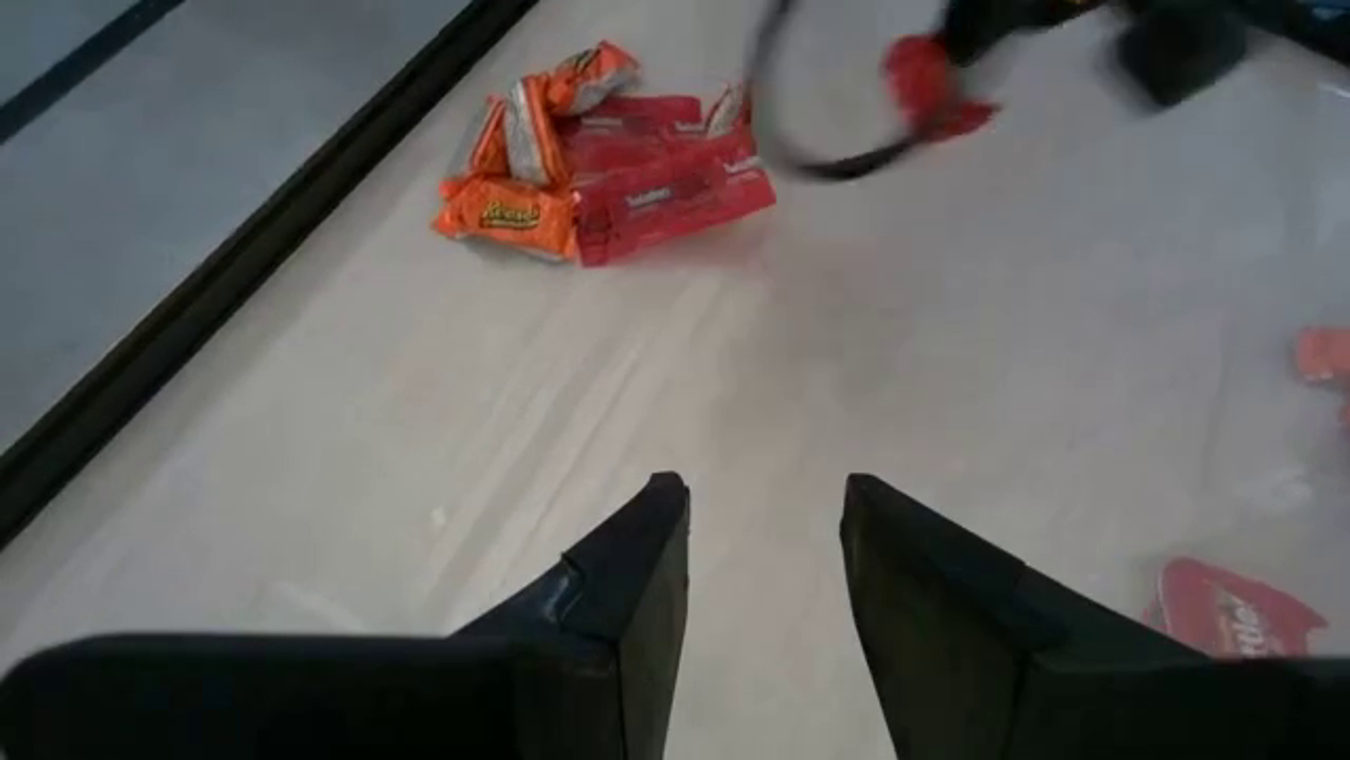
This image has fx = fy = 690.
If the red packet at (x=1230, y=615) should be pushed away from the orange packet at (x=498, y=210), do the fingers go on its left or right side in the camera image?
Left.

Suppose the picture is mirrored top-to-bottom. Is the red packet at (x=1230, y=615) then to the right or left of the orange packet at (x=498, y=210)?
Right.

